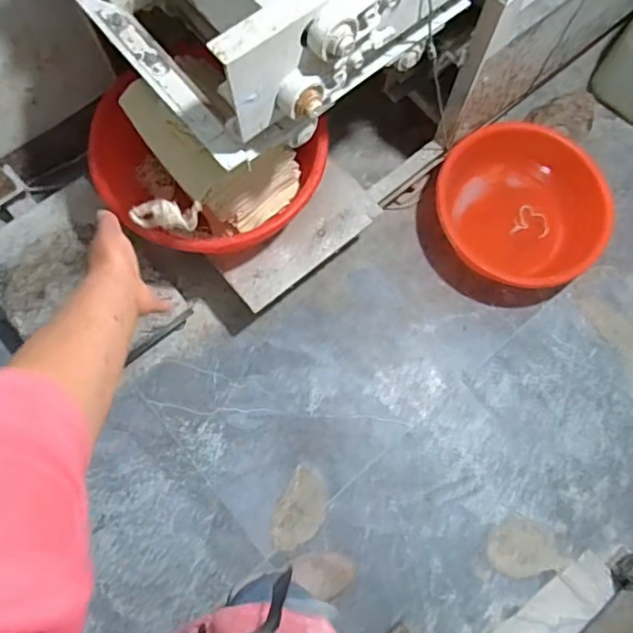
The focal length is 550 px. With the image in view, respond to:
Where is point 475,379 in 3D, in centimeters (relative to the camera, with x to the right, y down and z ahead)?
(37.7, 14.8, 128.9)

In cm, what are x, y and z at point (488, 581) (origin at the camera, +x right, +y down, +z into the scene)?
(37.5, 57.5, 118.9)

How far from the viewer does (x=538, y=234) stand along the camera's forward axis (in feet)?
4.496

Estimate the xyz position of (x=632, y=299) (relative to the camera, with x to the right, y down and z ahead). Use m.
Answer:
(0.781, -0.041, 1.325)

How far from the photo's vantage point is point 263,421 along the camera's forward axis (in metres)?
1.282

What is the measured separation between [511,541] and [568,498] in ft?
0.520

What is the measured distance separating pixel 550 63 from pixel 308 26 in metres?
0.853

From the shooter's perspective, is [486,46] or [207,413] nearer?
[486,46]

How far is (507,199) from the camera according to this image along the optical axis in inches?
54.95

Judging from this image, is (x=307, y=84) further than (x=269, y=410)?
No

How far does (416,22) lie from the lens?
83.4cm

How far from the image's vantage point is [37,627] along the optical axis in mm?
241

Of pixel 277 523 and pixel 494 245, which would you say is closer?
pixel 277 523

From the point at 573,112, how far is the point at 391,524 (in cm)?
117.8

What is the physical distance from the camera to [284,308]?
135.5 cm

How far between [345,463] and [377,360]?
0.822ft

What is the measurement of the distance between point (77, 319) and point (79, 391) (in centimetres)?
6.7

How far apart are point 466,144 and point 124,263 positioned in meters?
1.001

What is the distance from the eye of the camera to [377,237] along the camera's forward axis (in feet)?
4.608

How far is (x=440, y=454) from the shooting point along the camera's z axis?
125.5cm

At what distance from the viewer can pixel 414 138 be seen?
57.82 inches

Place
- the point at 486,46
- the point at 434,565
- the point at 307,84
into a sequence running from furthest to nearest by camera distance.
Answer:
1. the point at 434,565
2. the point at 486,46
3. the point at 307,84

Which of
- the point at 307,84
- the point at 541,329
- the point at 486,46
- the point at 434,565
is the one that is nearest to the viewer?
the point at 307,84
